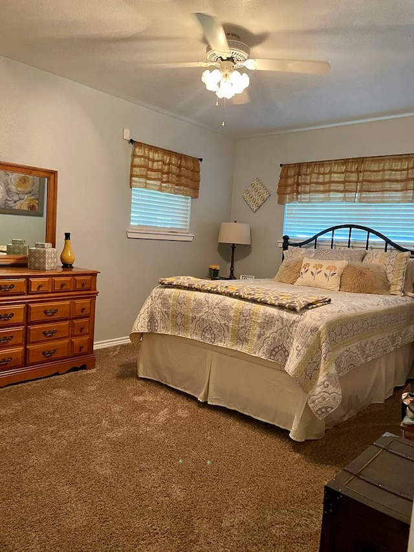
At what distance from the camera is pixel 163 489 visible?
6.30 ft

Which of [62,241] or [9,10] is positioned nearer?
[9,10]

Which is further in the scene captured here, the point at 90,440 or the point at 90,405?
the point at 90,405

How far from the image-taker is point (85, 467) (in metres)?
2.05

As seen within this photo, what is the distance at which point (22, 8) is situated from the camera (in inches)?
98.2

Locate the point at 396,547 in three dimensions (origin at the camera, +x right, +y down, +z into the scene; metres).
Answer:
(0.50, 0.71, 1.09)

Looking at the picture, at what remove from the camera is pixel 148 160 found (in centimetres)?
442

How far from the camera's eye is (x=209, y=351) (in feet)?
9.64

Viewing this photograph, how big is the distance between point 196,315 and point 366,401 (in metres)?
1.36

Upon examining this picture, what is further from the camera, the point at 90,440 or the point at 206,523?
the point at 90,440

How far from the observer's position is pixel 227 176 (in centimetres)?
543

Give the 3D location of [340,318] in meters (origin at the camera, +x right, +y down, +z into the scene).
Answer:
(0.81, 0.26, 2.51)

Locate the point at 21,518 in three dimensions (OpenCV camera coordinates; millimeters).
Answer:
(-756, 983, 1679)

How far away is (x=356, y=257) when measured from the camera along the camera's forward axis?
3955 millimetres

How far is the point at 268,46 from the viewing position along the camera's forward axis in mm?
2818

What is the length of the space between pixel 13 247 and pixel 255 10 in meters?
2.53

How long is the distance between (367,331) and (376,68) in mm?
1915

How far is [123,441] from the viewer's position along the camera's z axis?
7.63 feet

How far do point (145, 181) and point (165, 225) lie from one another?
1.91 ft

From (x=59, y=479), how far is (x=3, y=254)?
6.84 feet

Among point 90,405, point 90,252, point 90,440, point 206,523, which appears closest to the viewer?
point 206,523

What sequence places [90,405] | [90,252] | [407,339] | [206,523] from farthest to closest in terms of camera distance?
[90,252] → [407,339] → [90,405] → [206,523]

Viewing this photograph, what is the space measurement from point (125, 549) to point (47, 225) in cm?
281
